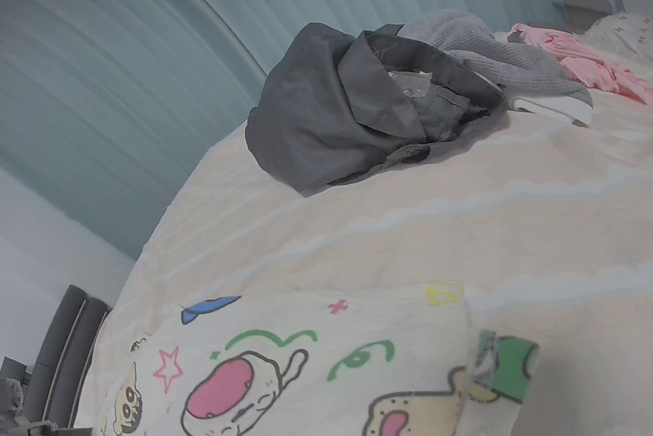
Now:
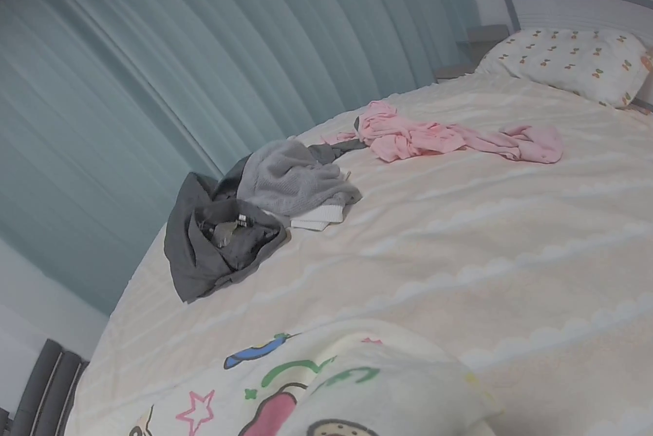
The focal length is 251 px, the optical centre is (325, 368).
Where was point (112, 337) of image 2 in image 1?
[147, 269]
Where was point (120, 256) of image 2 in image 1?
[153, 193]
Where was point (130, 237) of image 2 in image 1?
[166, 172]
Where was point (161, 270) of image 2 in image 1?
[227, 176]
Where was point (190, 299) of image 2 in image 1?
[313, 189]
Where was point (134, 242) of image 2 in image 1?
[170, 177]
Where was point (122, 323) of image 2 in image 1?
[163, 249]
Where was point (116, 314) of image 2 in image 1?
[152, 242]
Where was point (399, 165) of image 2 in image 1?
[606, 95]
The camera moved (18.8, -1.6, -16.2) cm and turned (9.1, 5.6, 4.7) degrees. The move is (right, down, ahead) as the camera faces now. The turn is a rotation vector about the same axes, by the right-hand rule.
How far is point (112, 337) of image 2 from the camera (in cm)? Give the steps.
Same point in image 1: (147, 269)
Lens distortion: too large to triangulate
Estimated depth ≈ 57.5 cm
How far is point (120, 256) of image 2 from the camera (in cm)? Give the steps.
Same point in image 1: (153, 193)
Lens distortion: too large to triangulate
Estimated depth ≈ 143.5 cm
